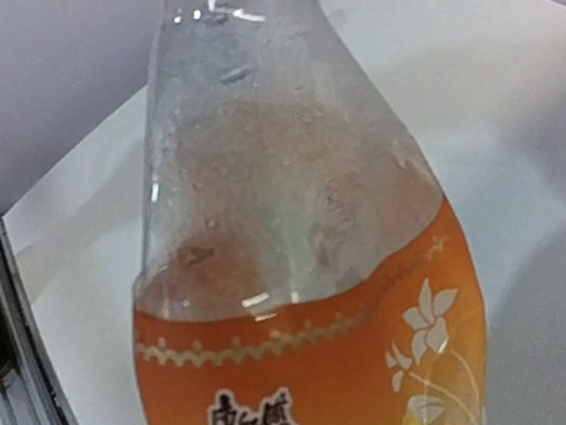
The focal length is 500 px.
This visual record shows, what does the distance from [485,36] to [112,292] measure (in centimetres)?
49.0

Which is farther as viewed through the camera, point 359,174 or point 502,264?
point 502,264

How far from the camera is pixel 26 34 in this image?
1.947 feet

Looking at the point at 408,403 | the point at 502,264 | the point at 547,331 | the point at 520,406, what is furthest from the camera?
the point at 502,264

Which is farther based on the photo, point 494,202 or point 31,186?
point 31,186

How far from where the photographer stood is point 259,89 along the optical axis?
0.064 meters

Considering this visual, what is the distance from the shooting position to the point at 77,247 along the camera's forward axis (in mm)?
541

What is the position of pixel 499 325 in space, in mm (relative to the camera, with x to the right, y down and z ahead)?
(157, 83, 331)

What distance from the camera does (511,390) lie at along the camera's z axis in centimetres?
30.1

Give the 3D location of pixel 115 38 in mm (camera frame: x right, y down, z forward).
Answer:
(-253, -257, 680)

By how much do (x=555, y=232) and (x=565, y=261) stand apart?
0.027 m

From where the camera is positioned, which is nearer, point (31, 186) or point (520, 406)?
point (520, 406)

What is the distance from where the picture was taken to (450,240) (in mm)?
69

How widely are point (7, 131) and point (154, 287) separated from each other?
72.6 centimetres

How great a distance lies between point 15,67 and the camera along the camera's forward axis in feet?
2.002

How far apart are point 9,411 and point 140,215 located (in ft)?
0.857

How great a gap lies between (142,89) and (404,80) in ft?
1.352

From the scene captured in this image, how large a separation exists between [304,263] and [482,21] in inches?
22.43

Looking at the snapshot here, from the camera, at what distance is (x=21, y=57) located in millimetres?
607

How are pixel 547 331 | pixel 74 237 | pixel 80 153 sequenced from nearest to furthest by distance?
pixel 547 331 < pixel 74 237 < pixel 80 153

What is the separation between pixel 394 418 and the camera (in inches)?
2.08

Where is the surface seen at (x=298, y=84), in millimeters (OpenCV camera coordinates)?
(2, -17, 65)

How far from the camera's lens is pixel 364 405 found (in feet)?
0.170
